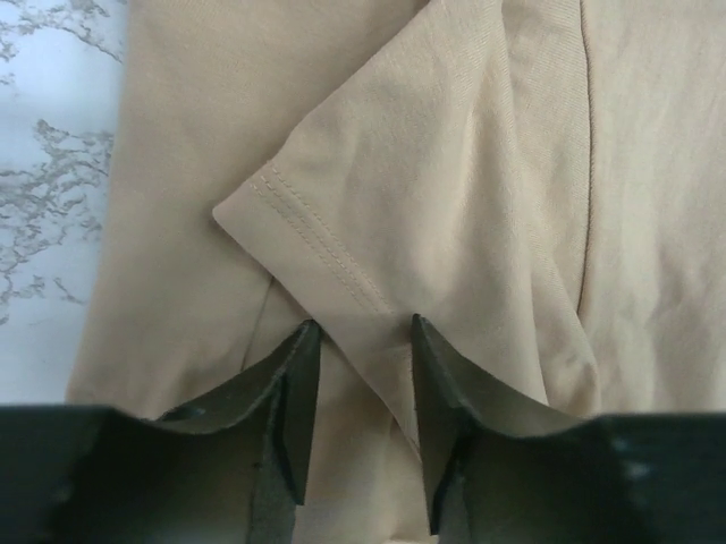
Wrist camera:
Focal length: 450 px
Which is closest to the camera between pixel (x=581, y=388) and pixel (x=125, y=142)?
Options: pixel (x=125, y=142) | pixel (x=581, y=388)
pixel (x=125, y=142)
What's the range from the camera to pixel (x=312, y=288)?
Options: 13.3 cm | 60.2 cm | 28.3 cm
13.3 cm
What is the Euclidean distance between pixel (x=427, y=317) and pixel (x=491, y=279)?
Options: 4.9 cm | 0.6 cm | 2.4 cm | 1.2 cm
2.4 cm
camera to pixel (x=632, y=121) distance pls
Options: 14.8 cm | 9.8 cm
14.8 cm
Please verify whether the lens is less than 30 cm from pixel (x=420, y=290).
Options: Yes | No
Yes
how far is pixel (x=420, y=290) from pixel (x=312, y=288) in real life
Options: 3.4 cm | 0.9 cm | 1.7 cm | 0.5 cm
3.4 cm
